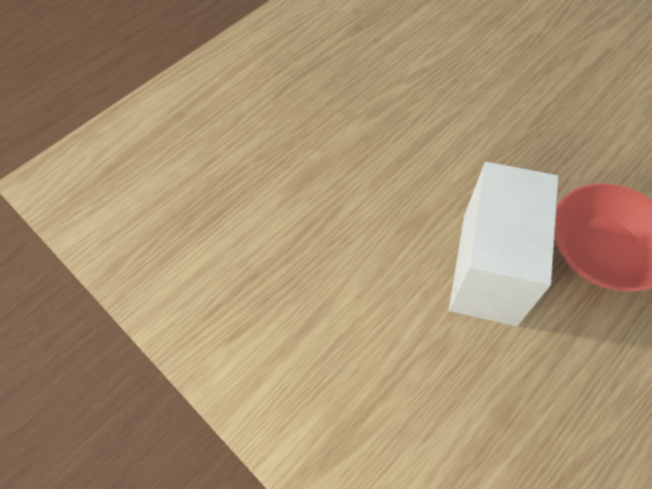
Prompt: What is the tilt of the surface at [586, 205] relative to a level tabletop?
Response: 49 degrees.

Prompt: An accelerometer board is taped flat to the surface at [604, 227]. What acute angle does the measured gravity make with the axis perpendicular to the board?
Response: 0 degrees.

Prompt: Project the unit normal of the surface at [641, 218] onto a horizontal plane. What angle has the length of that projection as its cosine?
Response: 39 degrees.

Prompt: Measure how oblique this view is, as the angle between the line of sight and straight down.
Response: 29 degrees.

